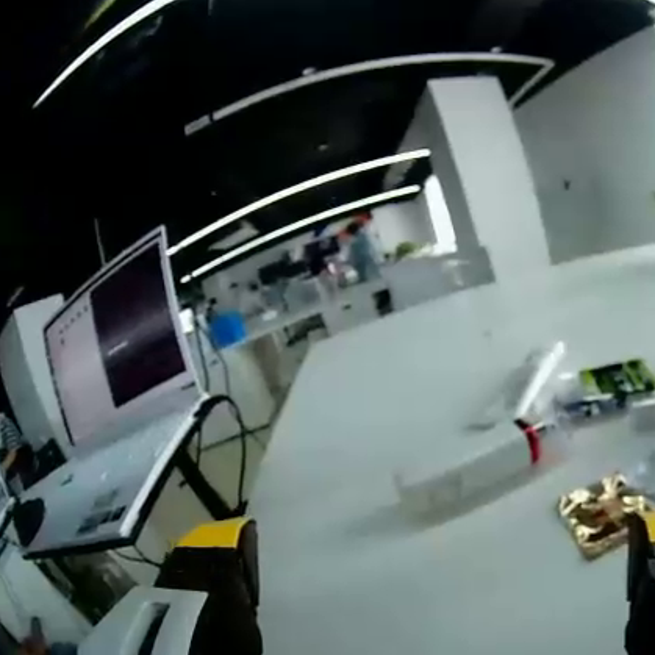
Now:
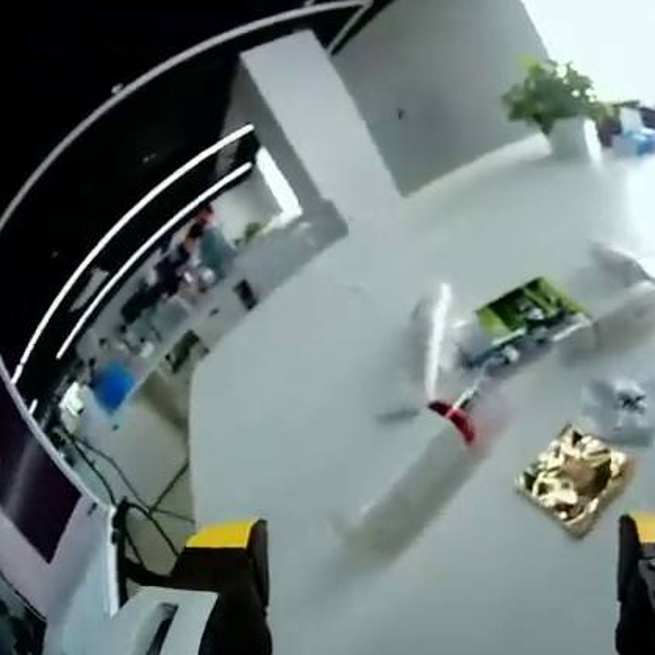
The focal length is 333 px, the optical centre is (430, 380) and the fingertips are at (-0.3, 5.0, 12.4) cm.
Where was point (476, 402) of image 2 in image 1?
[550, 432]
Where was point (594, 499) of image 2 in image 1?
[616, 533]
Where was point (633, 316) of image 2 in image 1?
out of view
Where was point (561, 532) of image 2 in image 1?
[579, 551]
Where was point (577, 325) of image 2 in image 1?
[654, 400]
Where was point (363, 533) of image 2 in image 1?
[417, 493]
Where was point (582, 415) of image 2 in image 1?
[632, 469]
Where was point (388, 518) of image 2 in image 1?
[442, 490]
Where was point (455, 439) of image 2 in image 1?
[523, 453]
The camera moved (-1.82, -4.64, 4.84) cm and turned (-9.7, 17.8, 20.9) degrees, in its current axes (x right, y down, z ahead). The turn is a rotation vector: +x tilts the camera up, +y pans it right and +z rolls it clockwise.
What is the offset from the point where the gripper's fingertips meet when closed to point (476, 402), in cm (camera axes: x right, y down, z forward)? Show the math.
Match in image 1: (550, 432)
Lens distortion: small
With the camera's turn undone = (550, 432) rotated by (9.7, -17.8, -20.9) degrees = (443, 349)
Disparity in y = 349 − 402 = -53 px
Pixels from centre = 349 − 380 = -31 px
Depth = (focal length × move down − pixels from centre × move ahead) ÷ disparity = (333 × (-4.64) − (-31) × 4.84) ÷ (-53) = (-1545.12 − (-150.04)) ÷ (-53) = -1395.08 ÷ (-53) = 26.3 cm
Right of the camera = (x − centre x) × depth ÷ focal length = (476 − 430) × 26.3 ÷ 333 = 3.6 cm
Down from the camera = (y − centre y) × depth ÷ focal length = (402 − 380) × 26.3 ÷ 333 = 1.7 cm
From the fingertips = (right, down, depth) − fingertips = (3.6, 1.7, 26.3) − (-0.3, 5.0, 12.4) = (3.9, -3.3, 13.9) cm
Would closing now pinch that exact spot? no
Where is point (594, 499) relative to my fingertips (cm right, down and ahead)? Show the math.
Match in image 1: (616, 533)
Lens distortion: significant, but it mostly cancels in the depth
With the camera's turn undone = (616, 533) rotated by (9.7, -17.8, -20.9) degrees = (519, 410)
Disparity in y = 410 − 499 = -89 px
Pixels from centre = 410 − 380 = 30 px
Depth = (focal length × move down − pixels from centre × move ahead) ÷ disparity = (333 × (-4.64) − 30 × 4.84) ÷ (-89) = (-1545.12 − 145.2) ÷ (-89) = -1690.32 ÷ (-89) = 19.0 cm
Right of the camera ≈ 10.8 cm
Down from the camera ≈ 7.9 cm
From the fingertips = (right, down, depth) − fingertips = (10.8, 7.9, 19.0) − (-0.3, 5.0, 12.4) = (11.1, 2.9, 6.6) cm
Would closing now pinch that exact spot? no
